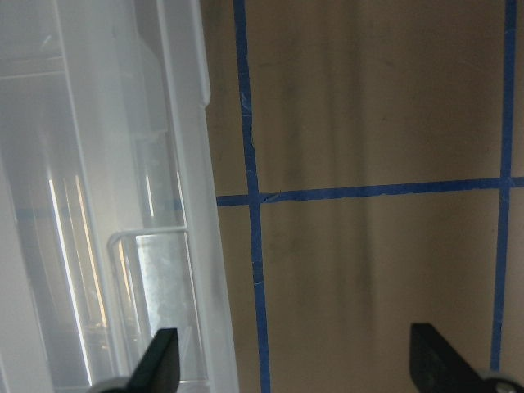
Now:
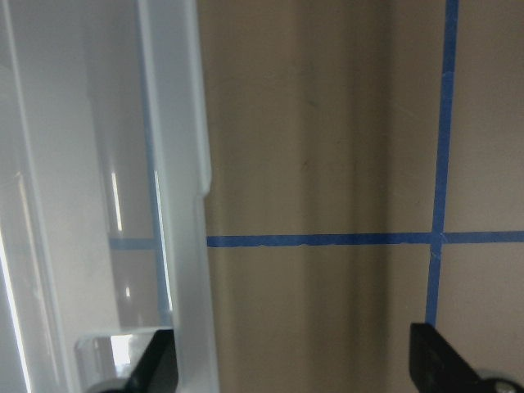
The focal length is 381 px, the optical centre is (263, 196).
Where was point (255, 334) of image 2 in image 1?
[339, 281]
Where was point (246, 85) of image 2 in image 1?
[330, 49]
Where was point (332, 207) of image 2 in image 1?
[408, 158]
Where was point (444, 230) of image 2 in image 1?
[512, 175]
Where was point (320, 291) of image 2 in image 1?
[399, 238]
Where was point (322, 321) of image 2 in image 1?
[401, 266]
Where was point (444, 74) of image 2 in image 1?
[506, 32]
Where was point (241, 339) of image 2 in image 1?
[327, 286]
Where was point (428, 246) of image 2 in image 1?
[497, 190]
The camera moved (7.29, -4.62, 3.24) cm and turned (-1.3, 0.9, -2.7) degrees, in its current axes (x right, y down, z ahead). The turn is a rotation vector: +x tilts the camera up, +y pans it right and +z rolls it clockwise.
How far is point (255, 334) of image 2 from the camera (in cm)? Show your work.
Same point in image 1: (339, 281)
Lens distortion: small
Without the rotation = (339, 281) rotated by (1.3, -0.9, 2.7) degrees = (329, 275)
Shift in x = 329 - 255 = 74 px
Pixels from centre = 329 - 263 = 66 px
Depth = (focal length × move right - pixels from centre × move ahead) / shift = (381 × 7.29 - 66 × 3.24) / 74 = (2777.49 - 213.84) / 74 = 2563.65 / 74 = 34.6 cm
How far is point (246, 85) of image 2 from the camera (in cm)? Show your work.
Same point in image 1: (330, 49)
Lens distortion: small
Without the rotation = (330, 49) rotated by (1.3, -0.9, 2.7) degrees = (332, 43)
Shift in x = 332 - 246 = 86 px
Pixels from centre = 332 - 263 = 69 px
Depth = (focal length × move right - pixels from centre × move ahead) / shift = (381 × 7.29 - 69 × 3.24) / 86 = (2777.49 - 223.56) / 86 = 2553.93 / 86 = 29.7 cm
